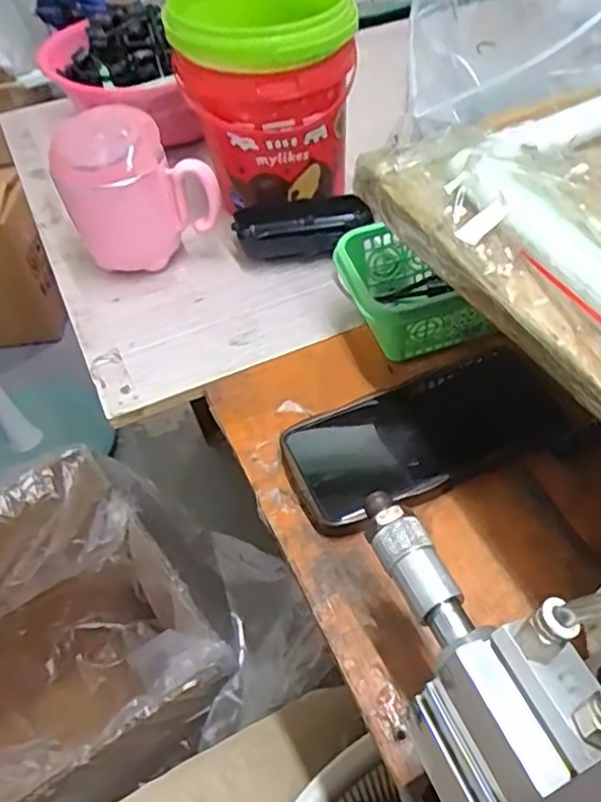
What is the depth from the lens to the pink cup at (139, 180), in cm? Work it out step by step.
Edges: (54, 186), (219, 186)
Physical size parallel to the image plane ≈ 12.3 cm
Size in pixels = 219 - 54 = 165 px
Focal length ≈ 650 px
Depth = focal length · physical size / size in pixels = 650 · 12.3 / 165 = 48.5 cm
